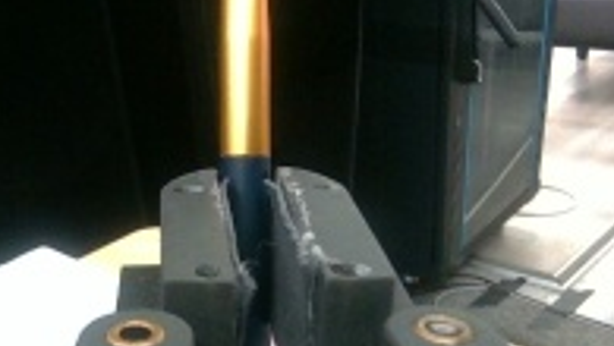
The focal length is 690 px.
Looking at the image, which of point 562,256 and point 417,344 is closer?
point 417,344

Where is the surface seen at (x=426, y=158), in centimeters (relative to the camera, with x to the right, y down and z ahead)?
(24.1, -2.5, 149.9)

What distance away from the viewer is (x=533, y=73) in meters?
1.979

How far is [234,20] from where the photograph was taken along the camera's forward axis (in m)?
0.103

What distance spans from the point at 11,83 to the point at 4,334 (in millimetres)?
500

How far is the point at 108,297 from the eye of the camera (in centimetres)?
42.1

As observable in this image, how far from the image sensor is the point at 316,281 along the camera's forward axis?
8.1cm

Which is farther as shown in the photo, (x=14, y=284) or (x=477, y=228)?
(x=477, y=228)

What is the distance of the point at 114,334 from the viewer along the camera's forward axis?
0.230 ft

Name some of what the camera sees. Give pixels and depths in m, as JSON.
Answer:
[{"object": "brush", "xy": [244, 64], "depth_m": 0.101}]

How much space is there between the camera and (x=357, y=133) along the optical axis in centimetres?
151.0

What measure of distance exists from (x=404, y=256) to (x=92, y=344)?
1571 millimetres

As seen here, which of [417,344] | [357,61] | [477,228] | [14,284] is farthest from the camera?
[477,228]

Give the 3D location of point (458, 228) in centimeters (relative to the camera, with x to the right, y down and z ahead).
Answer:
(34.8, 13.5, 168.7)

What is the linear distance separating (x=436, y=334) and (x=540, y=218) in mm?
2177

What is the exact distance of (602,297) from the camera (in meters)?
1.728

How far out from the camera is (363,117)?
149.3 cm

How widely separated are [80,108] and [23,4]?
5.99 inches
